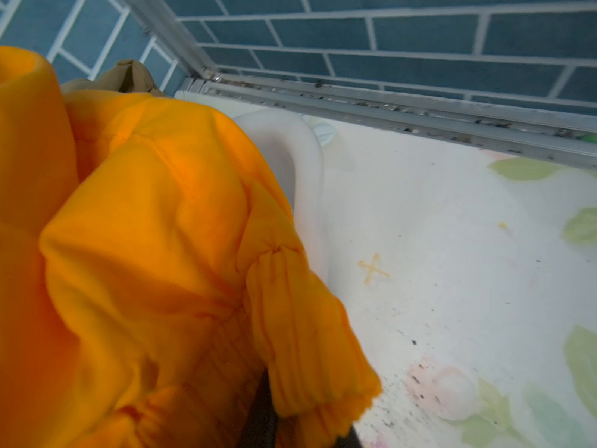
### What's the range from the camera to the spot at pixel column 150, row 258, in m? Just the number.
0.084

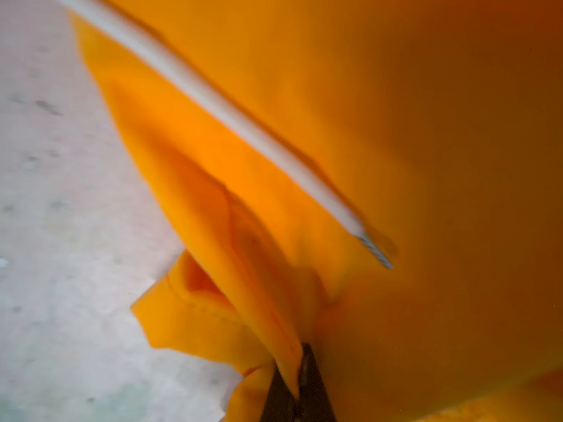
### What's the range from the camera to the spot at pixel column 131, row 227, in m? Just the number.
0.093

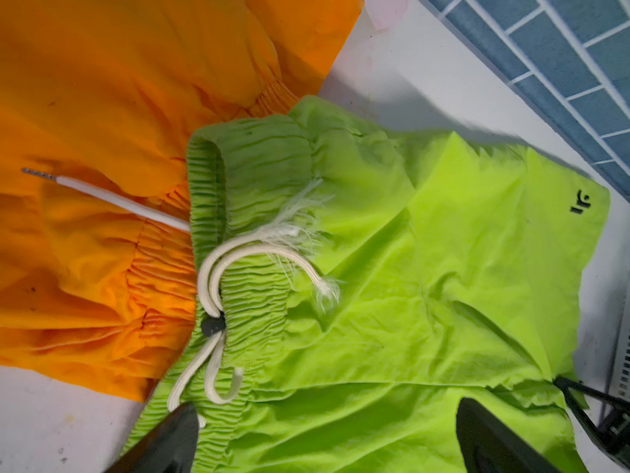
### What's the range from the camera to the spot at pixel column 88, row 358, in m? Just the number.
0.157

